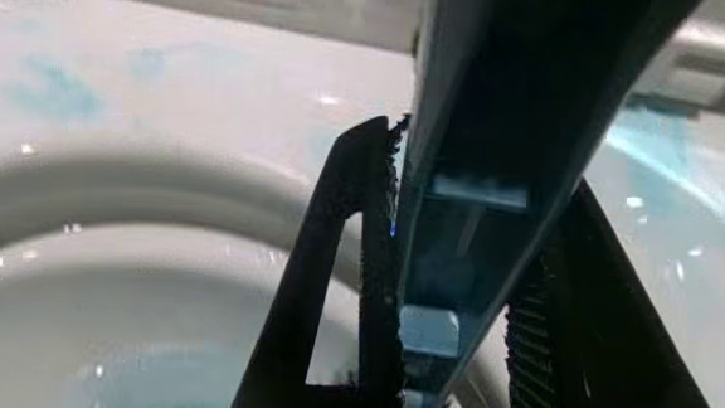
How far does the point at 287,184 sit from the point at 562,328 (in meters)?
0.17

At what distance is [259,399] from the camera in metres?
0.08

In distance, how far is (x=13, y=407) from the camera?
0.33 m

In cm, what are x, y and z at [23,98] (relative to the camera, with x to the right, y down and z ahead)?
(-10.6, -3.3, 25.0)

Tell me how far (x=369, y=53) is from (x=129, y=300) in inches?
5.37

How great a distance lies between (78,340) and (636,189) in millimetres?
222

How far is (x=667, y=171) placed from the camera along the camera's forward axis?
261 millimetres

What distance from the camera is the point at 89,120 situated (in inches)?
9.84

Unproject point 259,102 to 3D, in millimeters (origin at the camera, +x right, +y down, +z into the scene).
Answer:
(-33, -33, 257)

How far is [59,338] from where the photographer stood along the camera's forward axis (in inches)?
12.61

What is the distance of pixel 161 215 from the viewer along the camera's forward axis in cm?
28.1

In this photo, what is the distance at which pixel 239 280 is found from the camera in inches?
11.72

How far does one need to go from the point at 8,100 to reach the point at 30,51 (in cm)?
1.8

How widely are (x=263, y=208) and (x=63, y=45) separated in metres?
0.08

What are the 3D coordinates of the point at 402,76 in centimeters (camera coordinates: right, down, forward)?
(1.3, -4.3, 26.4)

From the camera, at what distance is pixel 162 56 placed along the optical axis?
0.847ft

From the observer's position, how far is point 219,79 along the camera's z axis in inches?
10.15
